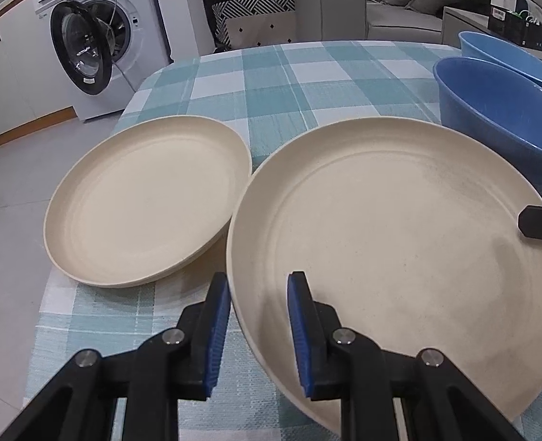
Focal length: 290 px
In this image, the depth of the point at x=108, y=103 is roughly 1251 millimeters.
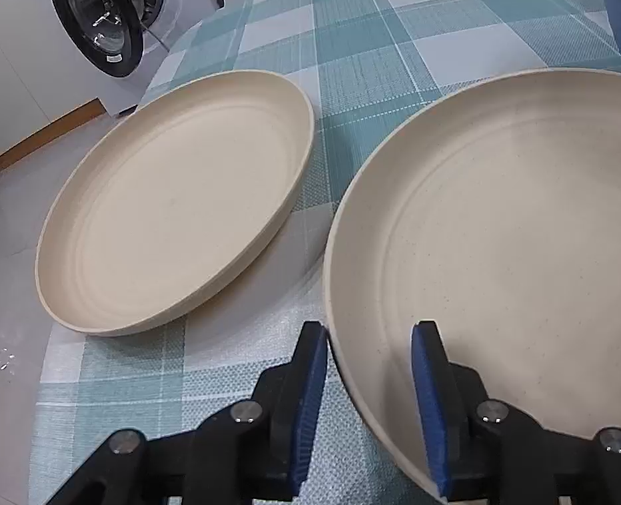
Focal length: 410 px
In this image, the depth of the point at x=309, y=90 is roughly 269 millimeters.
